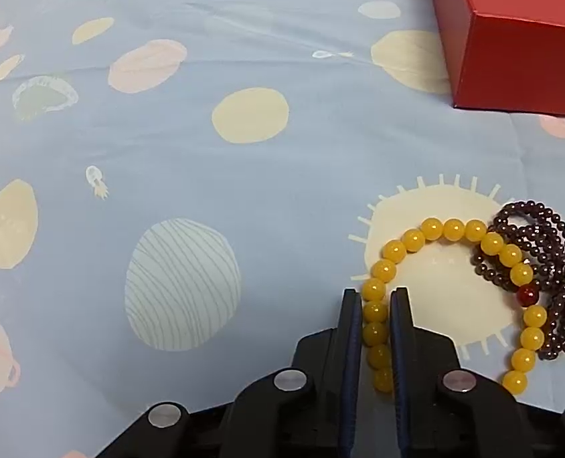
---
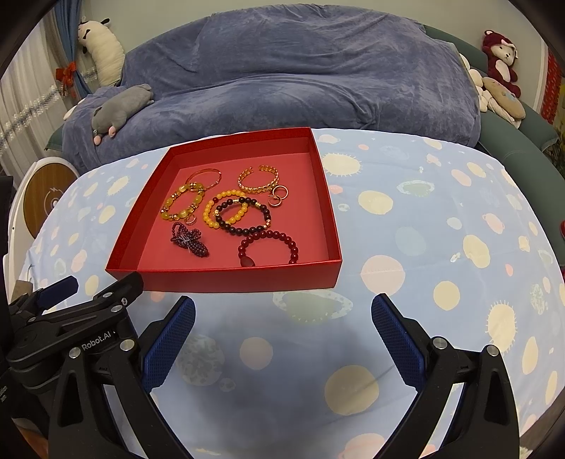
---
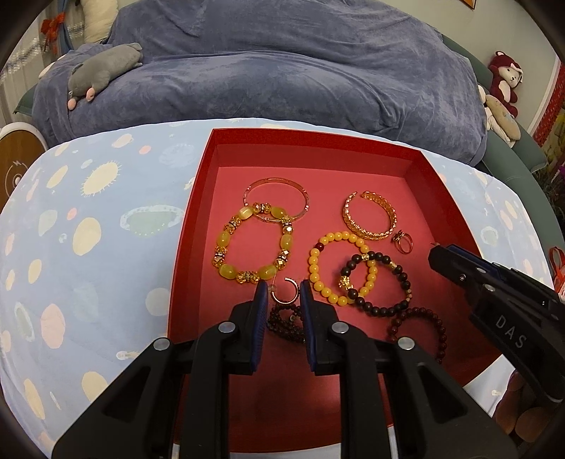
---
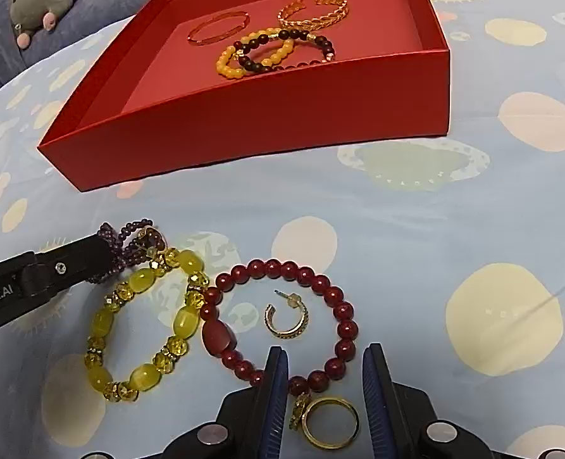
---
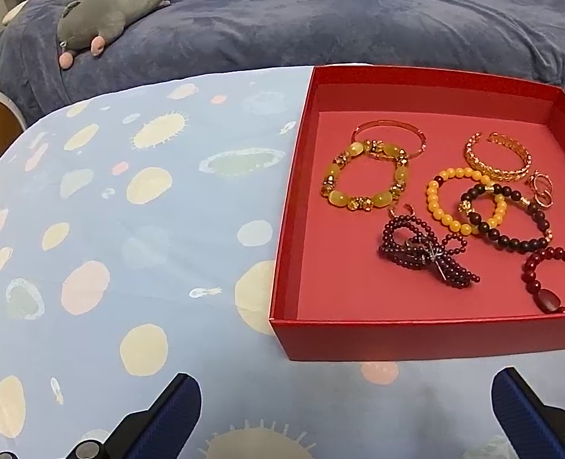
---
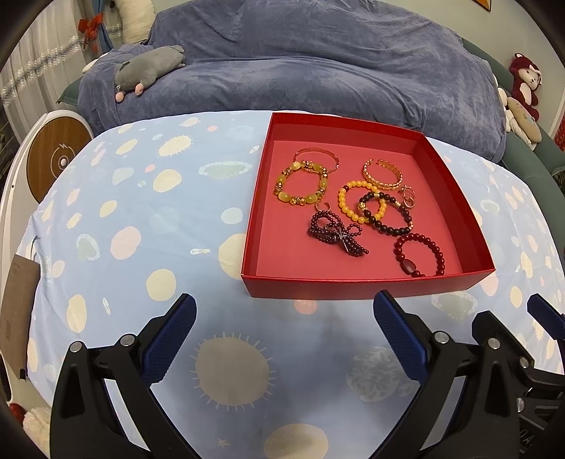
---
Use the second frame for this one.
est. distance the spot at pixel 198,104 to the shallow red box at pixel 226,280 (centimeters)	90.7
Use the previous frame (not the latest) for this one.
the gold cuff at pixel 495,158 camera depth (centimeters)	25.7
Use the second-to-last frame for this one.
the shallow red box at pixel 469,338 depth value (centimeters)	14.0
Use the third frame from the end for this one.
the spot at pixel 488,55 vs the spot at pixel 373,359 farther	spot at pixel 488,55
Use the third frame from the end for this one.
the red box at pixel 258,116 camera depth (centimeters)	18.7
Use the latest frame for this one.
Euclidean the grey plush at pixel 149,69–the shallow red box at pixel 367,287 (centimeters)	115.8
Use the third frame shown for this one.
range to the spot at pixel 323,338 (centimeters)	7.6
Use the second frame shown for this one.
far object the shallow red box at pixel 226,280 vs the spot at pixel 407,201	spot at pixel 407,201
